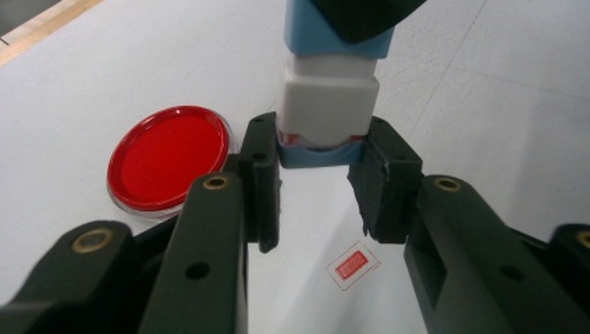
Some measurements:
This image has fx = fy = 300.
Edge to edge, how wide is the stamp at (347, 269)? Roughly 0.013 m.
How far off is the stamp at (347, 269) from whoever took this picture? Roughly 0.142 m.
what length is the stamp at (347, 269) Roughly 0.022 m.
